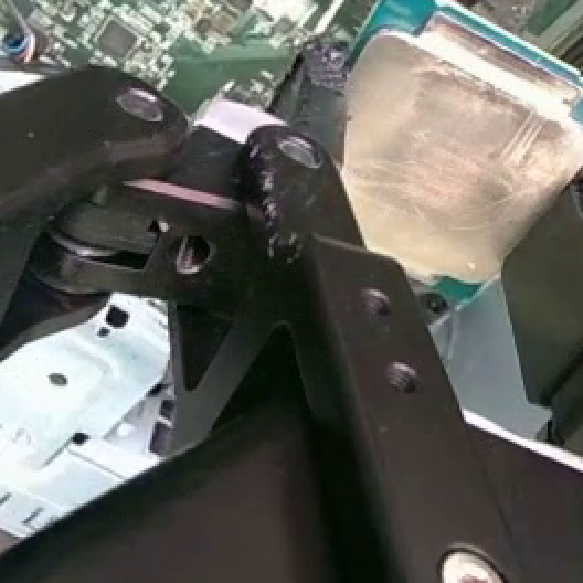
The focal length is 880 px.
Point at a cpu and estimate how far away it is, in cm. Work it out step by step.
Pixel: (460, 155)
Opposite edges: (343, 92), (548, 205)
Apparent span = sqrt((548 - 343)^2 + (205 - 92)^2) = 234 px
Physical span ≈ 4.1 cm
Distance from the camera = focal length * physical span / apparent span = 880 * 4.1 / 234 = 15.4 cm
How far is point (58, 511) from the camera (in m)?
0.314
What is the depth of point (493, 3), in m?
0.284
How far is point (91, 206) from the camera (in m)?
0.098
